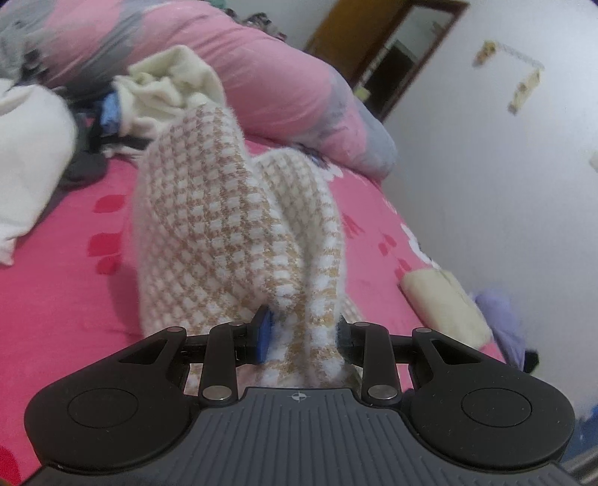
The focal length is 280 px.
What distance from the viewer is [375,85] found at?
2480 mm

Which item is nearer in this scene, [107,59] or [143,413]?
[143,413]

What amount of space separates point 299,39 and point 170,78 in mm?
2095

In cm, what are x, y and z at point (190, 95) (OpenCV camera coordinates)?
(-21.2, -28.9, 45.2)

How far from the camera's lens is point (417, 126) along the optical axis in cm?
172.4

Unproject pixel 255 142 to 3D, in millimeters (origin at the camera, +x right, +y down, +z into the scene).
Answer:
(-119, -275, 707)

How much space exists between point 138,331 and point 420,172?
1.817 m

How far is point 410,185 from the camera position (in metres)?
1.732

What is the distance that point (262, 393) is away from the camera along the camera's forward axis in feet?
0.204

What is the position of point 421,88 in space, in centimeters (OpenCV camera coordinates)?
(89.6, -117.6, 170.4)

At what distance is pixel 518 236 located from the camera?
110.5 cm

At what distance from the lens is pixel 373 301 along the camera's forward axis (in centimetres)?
49.5

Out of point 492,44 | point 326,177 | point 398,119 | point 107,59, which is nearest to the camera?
point 107,59

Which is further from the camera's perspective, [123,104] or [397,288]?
[397,288]

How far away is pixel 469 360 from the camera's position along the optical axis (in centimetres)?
7.3

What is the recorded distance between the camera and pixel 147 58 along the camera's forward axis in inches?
14.66

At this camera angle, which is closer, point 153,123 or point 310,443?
point 310,443

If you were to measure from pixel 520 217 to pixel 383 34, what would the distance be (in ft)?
6.924

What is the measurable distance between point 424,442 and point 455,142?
6.003 feet

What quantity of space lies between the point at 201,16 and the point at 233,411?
677mm

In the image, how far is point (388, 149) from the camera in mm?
1030

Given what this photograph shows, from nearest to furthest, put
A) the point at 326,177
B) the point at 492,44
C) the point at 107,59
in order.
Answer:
the point at 107,59 < the point at 326,177 < the point at 492,44

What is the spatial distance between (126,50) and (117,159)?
9.03 inches
